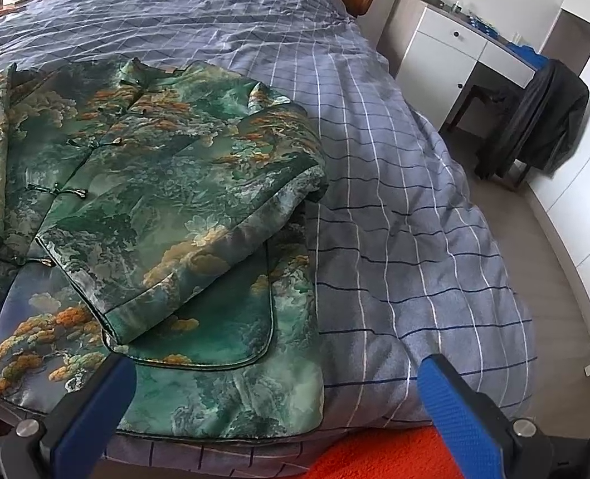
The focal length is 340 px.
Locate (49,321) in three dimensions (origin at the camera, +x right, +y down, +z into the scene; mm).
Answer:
(-195, 64, 215)

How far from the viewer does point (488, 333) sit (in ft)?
1.07

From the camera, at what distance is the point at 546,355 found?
41.89 inches

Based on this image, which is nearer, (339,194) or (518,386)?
(518,386)

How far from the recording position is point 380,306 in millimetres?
343

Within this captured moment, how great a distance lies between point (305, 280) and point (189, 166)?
169mm

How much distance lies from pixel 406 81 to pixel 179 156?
1623 mm

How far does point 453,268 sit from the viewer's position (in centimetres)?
38.7

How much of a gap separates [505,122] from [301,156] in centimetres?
177.0

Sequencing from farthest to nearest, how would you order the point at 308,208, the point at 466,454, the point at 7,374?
the point at 308,208
the point at 7,374
the point at 466,454

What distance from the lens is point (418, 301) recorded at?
1.168 feet

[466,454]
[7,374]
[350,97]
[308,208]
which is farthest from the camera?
[350,97]

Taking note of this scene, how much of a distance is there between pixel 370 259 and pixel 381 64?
91.1cm

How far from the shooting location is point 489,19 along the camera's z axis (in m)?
1.64

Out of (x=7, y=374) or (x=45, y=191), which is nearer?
(x=7, y=374)

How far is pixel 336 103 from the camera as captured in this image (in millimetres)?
626

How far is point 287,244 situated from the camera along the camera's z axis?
32.4cm

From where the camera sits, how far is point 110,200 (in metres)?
0.29

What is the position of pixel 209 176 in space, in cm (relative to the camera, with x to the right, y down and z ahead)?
(-8.5, -6.3, 32.9)

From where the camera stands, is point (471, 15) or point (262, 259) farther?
point (471, 15)

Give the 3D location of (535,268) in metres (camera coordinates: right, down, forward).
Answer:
(1.219, 0.130, 1.420)

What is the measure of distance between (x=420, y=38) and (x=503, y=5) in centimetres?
92.5

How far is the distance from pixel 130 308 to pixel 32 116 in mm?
394
